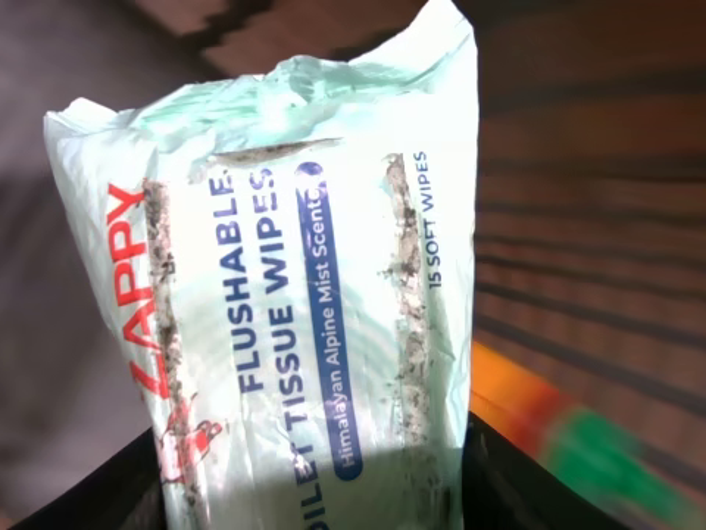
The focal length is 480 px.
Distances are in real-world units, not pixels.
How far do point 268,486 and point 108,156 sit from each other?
0.184 ft

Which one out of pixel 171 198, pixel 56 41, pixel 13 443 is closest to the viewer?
pixel 171 198

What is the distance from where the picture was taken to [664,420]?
0.255m

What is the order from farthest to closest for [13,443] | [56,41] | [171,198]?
[13,443]
[56,41]
[171,198]

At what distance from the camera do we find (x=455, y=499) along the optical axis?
7.8cm

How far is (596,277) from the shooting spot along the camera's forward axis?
26.1 cm

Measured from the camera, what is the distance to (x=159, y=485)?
0.069 meters

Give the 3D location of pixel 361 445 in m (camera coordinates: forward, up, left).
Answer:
(0.076, -0.029, -0.001)

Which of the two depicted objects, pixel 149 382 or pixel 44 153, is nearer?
pixel 149 382

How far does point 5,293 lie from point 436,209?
8.23 inches

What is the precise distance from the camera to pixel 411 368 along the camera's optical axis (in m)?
0.077

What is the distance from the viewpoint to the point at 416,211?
7.4 cm

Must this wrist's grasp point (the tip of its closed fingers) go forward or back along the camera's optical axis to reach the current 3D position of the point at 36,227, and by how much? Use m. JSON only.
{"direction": "forward", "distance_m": 0.107}

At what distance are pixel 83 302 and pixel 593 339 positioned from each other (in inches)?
10.98

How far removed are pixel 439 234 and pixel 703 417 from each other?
246 millimetres

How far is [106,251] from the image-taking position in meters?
0.069

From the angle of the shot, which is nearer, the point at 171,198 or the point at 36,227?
the point at 171,198

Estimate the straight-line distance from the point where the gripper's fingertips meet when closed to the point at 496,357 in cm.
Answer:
17.4

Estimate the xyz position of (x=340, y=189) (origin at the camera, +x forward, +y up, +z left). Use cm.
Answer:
(7.2, 1.1, 0.2)

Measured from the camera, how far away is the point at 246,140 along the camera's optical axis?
72 millimetres

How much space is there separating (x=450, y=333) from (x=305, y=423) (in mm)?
27

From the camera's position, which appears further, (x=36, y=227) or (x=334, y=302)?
(x=36, y=227)

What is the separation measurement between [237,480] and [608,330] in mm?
264

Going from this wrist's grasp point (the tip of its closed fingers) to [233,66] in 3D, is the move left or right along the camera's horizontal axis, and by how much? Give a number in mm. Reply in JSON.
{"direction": "left", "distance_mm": 48}

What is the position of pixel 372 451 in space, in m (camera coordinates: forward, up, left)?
(0.076, -0.030, -0.003)

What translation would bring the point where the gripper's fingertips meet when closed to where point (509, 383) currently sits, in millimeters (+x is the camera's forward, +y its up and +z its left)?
(136, -22, -81)

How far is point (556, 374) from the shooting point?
300 mm
